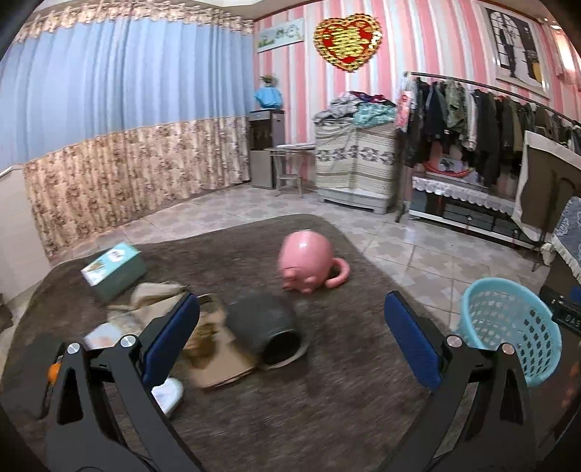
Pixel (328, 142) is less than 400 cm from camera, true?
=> yes
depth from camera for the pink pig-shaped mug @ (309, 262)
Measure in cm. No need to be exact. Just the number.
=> 31
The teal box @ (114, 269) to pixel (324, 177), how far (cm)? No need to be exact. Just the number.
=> 209
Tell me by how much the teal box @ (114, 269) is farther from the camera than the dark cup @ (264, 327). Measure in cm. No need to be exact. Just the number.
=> 9
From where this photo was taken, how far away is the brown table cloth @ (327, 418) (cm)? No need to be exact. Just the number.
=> 16
